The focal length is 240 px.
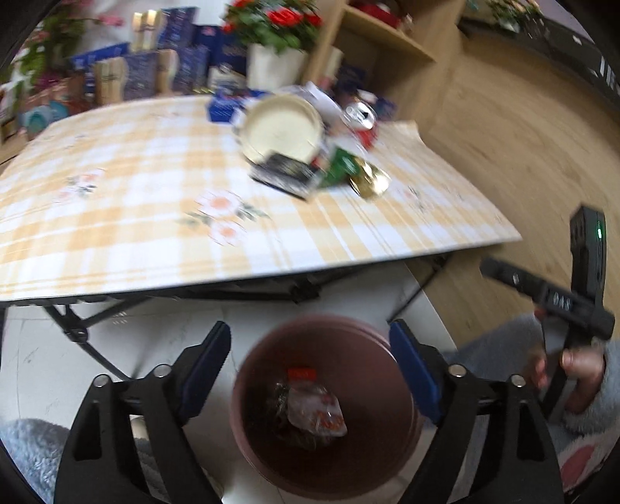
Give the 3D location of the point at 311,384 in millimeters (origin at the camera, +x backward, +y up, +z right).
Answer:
(-445, -261, 6)

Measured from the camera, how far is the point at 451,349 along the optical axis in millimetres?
760

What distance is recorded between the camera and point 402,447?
0.799ft

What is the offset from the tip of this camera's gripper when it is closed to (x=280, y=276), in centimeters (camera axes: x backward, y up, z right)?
(-3.9, 2.2, -2.0)

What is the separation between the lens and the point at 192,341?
0.556 m

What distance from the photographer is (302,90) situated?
22.4cm

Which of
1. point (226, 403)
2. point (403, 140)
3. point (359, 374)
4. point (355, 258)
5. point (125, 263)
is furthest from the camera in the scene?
point (403, 140)

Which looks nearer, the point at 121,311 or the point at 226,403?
the point at 121,311

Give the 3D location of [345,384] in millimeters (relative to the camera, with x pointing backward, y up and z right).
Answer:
(-428, -253, 74)

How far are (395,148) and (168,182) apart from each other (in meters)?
0.501

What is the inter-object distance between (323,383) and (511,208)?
749 millimetres

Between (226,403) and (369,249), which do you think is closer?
(369,249)

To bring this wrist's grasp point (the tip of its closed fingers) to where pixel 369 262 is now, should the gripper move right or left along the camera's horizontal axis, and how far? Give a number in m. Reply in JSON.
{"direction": "right", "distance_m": 0.053}

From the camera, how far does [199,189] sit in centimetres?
20.3

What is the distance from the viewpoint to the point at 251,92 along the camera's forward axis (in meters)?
0.409

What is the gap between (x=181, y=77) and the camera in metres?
0.535

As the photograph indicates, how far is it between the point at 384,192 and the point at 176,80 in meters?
0.772

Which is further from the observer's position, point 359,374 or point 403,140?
point 403,140

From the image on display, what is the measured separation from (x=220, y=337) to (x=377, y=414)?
386 mm

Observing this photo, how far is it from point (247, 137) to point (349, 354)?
35.5 cm

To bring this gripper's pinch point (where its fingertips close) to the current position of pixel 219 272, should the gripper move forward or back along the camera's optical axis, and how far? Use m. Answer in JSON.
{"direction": "forward", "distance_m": 0.020}

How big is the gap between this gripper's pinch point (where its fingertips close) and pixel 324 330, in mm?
224

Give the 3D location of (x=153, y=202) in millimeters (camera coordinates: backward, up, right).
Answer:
(-174, 48, -136)

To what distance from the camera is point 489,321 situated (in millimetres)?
650

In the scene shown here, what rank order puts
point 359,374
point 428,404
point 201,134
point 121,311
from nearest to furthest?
point 428,404, point 121,311, point 201,134, point 359,374

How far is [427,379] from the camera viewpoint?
68 mm

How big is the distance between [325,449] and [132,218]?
0.477m
